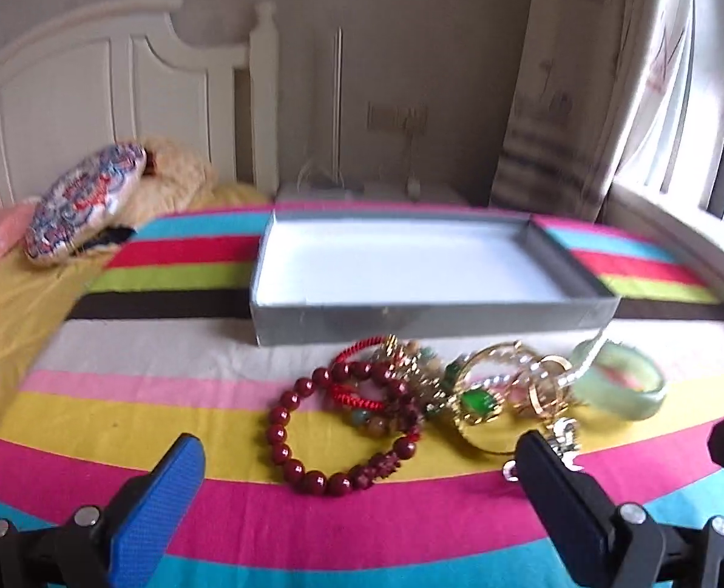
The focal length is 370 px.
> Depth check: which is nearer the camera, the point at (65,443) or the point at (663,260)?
The point at (65,443)
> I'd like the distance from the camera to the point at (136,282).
30.8 centimetres
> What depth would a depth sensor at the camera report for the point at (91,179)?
65.4 centimetres
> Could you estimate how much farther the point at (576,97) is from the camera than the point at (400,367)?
48.0 centimetres
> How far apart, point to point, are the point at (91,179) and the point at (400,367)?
82.9 centimetres
